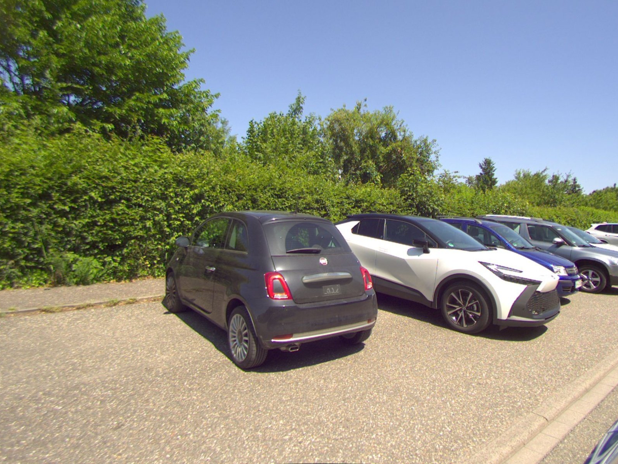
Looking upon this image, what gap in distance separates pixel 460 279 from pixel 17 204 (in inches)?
278

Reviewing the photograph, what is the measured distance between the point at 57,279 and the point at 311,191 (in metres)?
5.87

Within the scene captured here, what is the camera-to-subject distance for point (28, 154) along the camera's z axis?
6941 mm

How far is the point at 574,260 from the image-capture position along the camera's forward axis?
749 centimetres

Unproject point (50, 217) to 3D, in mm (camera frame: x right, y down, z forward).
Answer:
(-4369, -232, 6687)

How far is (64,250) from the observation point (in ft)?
22.4

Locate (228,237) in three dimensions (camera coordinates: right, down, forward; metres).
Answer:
(-0.91, 0.06, 4.41)

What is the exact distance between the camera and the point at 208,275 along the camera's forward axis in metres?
4.46

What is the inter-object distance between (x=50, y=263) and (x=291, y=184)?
5210 mm

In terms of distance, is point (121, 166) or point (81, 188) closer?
point (81, 188)

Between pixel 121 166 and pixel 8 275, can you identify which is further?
pixel 121 166

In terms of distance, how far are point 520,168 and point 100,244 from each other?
102ft

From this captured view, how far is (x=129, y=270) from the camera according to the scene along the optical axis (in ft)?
24.6

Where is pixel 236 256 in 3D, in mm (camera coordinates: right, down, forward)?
(-760, 249, 4079)

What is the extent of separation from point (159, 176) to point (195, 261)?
12.5 ft

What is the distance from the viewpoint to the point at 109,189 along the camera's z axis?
23.7 feet

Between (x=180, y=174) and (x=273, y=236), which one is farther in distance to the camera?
(x=180, y=174)

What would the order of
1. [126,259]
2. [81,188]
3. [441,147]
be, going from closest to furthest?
[81,188]
[126,259]
[441,147]

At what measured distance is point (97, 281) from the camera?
708 cm

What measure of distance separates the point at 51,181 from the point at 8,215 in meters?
0.80

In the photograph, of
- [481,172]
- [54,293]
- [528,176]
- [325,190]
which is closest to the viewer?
[54,293]

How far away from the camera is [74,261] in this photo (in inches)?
272

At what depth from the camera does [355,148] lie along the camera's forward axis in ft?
55.8
